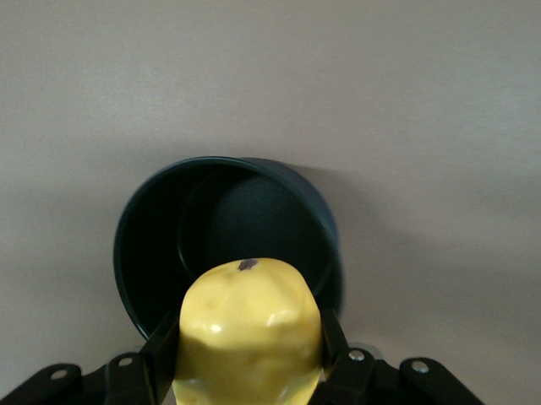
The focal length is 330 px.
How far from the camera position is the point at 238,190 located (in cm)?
29.1

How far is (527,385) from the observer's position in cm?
27.3

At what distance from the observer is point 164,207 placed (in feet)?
0.899

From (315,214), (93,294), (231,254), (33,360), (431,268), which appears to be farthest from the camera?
(33,360)

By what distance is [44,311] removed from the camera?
38.7 centimetres

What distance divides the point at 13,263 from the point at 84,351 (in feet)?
0.439

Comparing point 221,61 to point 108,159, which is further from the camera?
point 108,159

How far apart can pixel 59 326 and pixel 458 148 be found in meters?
0.460

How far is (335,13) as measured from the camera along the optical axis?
25.5cm

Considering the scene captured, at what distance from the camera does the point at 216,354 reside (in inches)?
5.14

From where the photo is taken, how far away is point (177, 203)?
288mm

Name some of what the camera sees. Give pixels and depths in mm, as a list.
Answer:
- yellow potato (248,327): 129 mm

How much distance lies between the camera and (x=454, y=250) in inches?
10.49

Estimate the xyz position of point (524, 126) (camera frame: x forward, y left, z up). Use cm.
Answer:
(23.9, -18.6, 5.7)

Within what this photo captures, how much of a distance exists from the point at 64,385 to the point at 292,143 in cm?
22.6

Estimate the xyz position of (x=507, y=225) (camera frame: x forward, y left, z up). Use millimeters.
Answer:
(254, -184, -17)

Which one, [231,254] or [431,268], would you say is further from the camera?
[231,254]

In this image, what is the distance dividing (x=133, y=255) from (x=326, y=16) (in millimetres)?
243
